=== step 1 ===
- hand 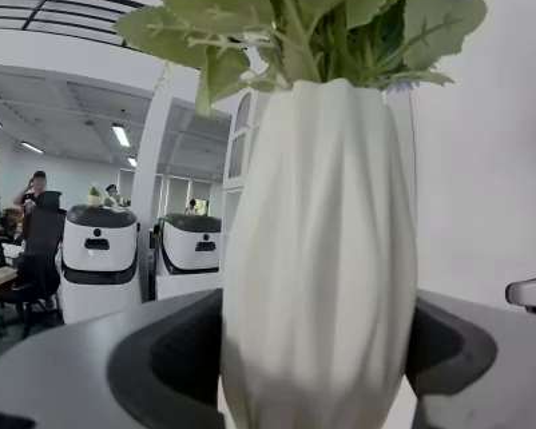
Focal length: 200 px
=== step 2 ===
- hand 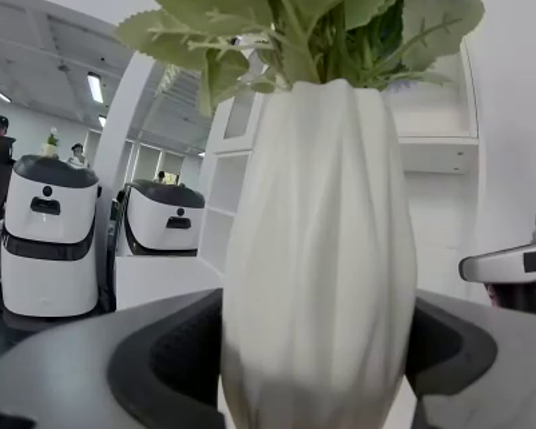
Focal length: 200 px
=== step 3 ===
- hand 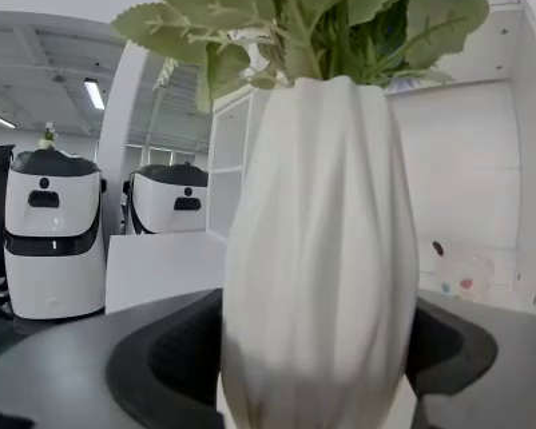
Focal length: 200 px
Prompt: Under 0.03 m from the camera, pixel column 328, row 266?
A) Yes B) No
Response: B

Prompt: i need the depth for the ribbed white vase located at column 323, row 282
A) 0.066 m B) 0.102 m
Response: A

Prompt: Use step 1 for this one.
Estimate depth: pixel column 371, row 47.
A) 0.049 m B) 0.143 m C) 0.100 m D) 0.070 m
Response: D

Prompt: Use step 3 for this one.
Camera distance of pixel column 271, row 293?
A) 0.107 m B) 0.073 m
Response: B

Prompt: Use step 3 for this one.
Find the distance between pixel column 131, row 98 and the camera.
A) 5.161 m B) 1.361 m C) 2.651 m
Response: B

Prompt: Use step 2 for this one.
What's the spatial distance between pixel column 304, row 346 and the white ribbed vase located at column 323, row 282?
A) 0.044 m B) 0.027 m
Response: B

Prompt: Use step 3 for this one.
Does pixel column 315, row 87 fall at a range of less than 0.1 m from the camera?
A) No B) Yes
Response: B

